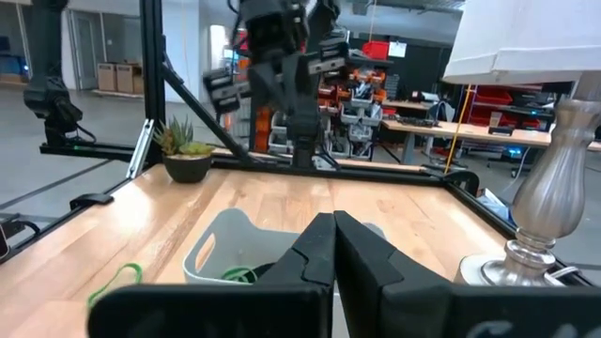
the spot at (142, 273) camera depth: 0.358 m
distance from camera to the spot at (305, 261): 0.068 m
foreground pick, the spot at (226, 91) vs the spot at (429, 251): the spot at (226, 91)
